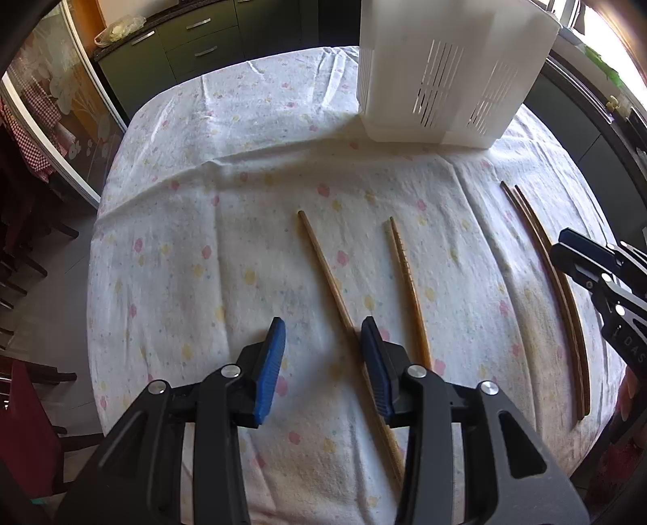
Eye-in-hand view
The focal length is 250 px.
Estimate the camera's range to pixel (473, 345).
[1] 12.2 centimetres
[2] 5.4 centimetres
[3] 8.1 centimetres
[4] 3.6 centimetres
1
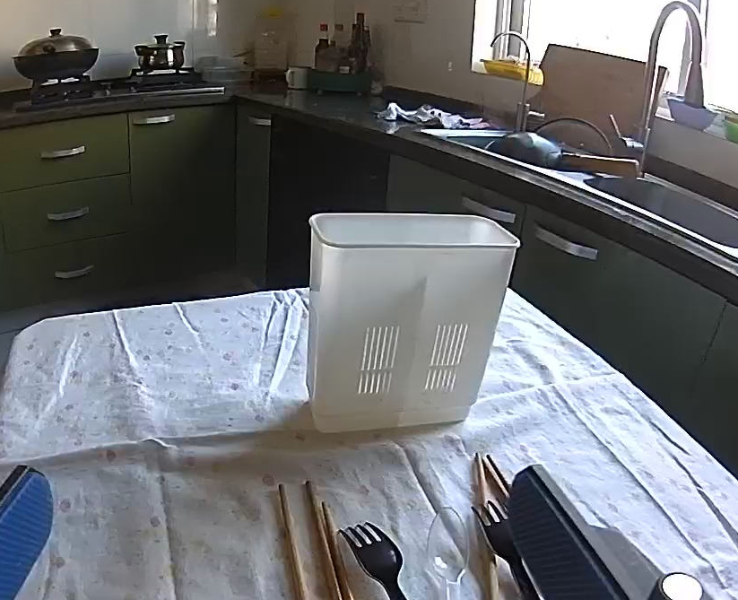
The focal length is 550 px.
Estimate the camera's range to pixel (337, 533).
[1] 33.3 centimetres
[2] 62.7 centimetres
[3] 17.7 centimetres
1
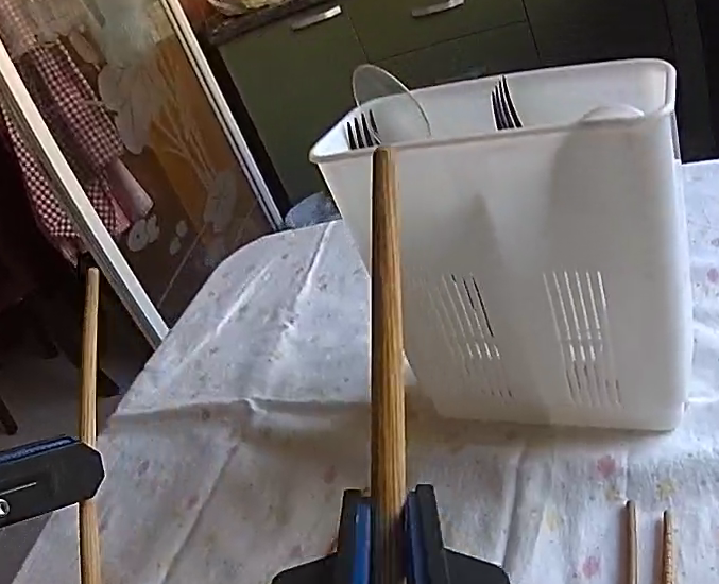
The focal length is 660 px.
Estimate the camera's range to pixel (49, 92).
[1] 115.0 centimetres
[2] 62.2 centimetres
1
